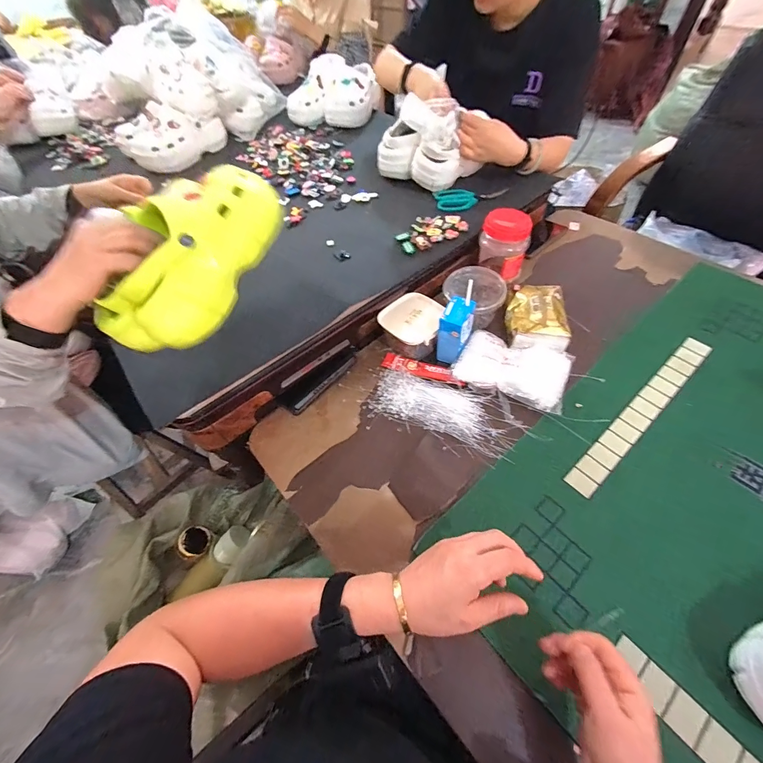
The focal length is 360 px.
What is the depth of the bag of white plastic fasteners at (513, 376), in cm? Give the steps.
Edges: (463, 350), (565, 386)
Actual span ~ 18.9 cm
Span in pixels = sqrt((565 - 463)**2 + (386 - 350)**2) = 108 px
Distance = focal length * actual span / span in pixels = 360 * 18.9 / 108 = 63.0 cm
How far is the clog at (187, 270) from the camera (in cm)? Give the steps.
Edges: (235, 165), (122, 346)
Actual span ~ 25.7 cm
Span in pixels = sqrt((235 - 122)**2 + (346 - 165)**2) = 213 px
Distance = focal length * actual span / span in pixels = 360 * 25.7 / 213 = 43.4 cm
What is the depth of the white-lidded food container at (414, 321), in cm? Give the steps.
Edges: (376, 316), (441, 316)
Actual span ~ 12.5 cm
Span in pixels = 441 - 376 = 65 px
Distance = focal length * actual span / span in pixels = 360 * 12.5 / 65 = 69.2 cm
